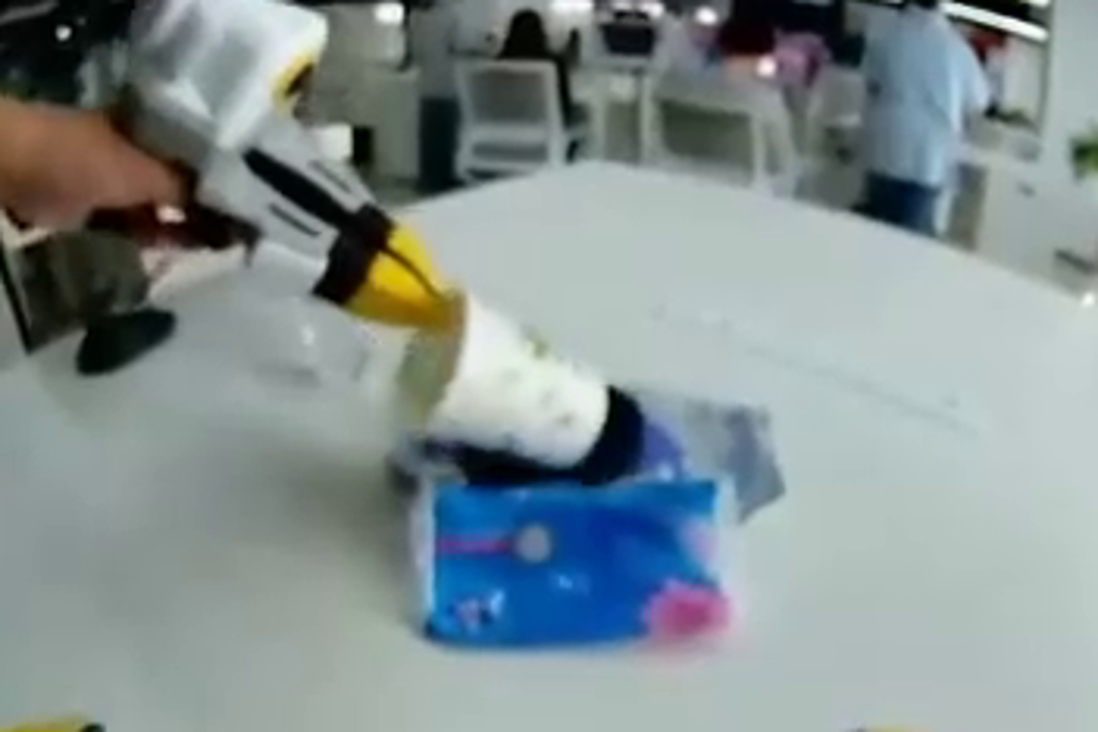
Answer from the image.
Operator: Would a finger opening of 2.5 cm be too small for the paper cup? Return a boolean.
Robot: True
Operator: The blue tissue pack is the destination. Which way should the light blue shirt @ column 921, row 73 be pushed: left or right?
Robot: left
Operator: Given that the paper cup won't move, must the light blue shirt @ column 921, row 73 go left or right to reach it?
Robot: left
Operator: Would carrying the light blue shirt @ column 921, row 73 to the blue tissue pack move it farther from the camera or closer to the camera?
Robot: closer
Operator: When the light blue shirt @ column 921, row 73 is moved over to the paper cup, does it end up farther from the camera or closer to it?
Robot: closer
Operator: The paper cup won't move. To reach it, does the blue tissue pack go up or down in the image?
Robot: up
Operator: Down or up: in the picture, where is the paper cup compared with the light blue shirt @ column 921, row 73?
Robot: down
